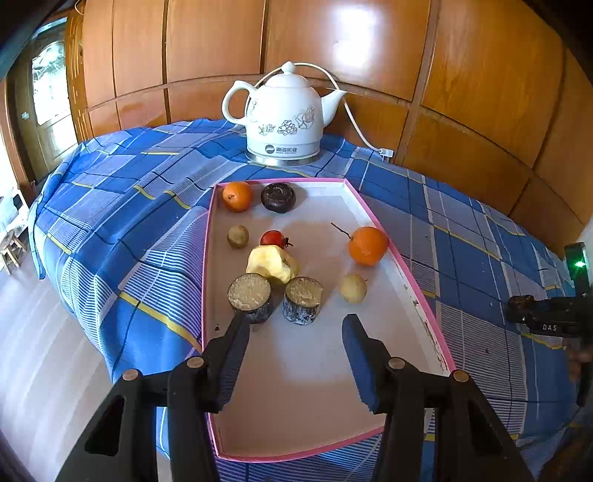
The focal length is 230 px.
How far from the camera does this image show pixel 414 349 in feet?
0.587

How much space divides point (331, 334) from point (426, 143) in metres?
0.510

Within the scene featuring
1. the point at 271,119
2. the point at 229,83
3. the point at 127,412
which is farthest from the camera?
the point at 229,83

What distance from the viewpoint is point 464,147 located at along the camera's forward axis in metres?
0.388

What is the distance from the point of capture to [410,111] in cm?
39.8

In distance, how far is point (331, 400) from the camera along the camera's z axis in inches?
5.85

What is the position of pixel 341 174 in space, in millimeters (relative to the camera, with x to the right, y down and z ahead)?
(86, -152, 389)

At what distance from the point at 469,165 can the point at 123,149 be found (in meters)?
0.959

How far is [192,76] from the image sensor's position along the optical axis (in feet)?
1.568

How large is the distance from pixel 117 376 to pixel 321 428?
0.188 m

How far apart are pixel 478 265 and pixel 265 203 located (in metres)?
0.341

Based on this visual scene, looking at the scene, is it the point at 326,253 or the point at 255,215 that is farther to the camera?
the point at 255,215

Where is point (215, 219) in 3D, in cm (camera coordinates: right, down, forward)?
(-9.6, -4.8, 26.3)

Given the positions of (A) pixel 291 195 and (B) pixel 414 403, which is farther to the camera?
(A) pixel 291 195

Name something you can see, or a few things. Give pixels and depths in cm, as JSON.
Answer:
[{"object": "dark round fruit", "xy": [278, 197], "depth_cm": 27.9}, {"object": "pink-rimmed tray", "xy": [371, 219], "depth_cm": 26.0}, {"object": "white kettle", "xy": [284, 115], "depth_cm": 32.7}, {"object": "small red fruit", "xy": [273, 238], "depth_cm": 22.8}]

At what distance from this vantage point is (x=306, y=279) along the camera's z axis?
195mm

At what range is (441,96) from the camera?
0.332 meters

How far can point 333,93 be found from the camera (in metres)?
0.338
